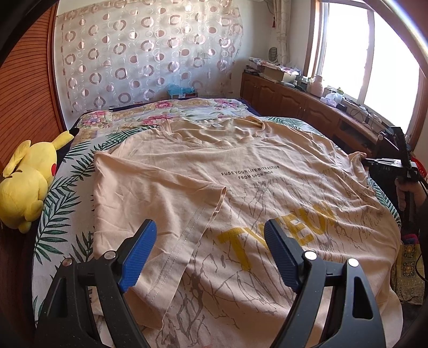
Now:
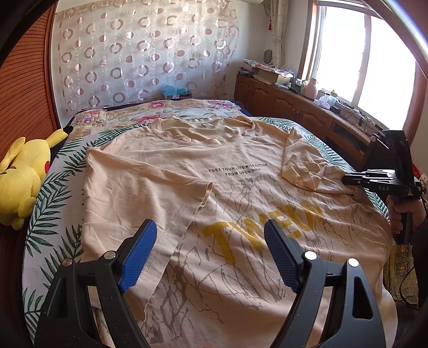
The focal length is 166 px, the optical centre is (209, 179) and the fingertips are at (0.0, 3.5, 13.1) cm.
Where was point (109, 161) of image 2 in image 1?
[118, 165]
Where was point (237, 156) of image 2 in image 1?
[249, 158]
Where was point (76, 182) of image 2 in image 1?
[85, 188]
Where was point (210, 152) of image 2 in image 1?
[222, 155]
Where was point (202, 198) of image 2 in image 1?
[216, 204]
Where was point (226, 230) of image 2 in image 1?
[242, 237]
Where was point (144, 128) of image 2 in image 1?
[153, 131]
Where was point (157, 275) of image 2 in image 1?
[174, 284]
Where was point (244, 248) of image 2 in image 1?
[260, 254]
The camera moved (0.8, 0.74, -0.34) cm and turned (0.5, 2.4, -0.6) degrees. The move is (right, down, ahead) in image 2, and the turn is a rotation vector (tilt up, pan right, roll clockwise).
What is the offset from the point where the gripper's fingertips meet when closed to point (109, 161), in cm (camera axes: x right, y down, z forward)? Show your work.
In image 1: (118, 165)
Lens distortion: too large to triangulate
Depth by eye ~ 20.6 cm
Right of the camera ~ -14.5 cm
Down from the camera ~ -2.6 cm
Offset = (right, down, depth) - fingertips = (-14.5, -2.6, 20.6) - (0.0, 3.5, 13.1) = (-14.5, -6.1, 7.5) cm
Would the fingertips close on that exact spot? no
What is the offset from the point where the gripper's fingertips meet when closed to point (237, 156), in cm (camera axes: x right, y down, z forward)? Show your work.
In image 1: (249, 158)
Lens distortion: small
With the camera's turn undone = (249, 158) rotated by (-0.5, -2.4, 0.6) degrees = (242, 160)
Shift in x = 242 - 237 = 5 px, too small to triangulate
Depth by eye ~ 27.4 cm
Right of the camera = (x - centre x) * depth / focal length = (237 - 209) * 27.4 / 166 = 4.6 cm
Down from the camera = (y - centre y) * depth / focal length = (156 - 179) * 27.4 / 166 = -3.8 cm
Offset = (right, down, depth) - fingertips = (4.6, -3.8, 27.4) - (0.0, 3.5, 13.1) = (4.6, -7.3, 14.3) cm
Would the fingertips close on that exact spot? no
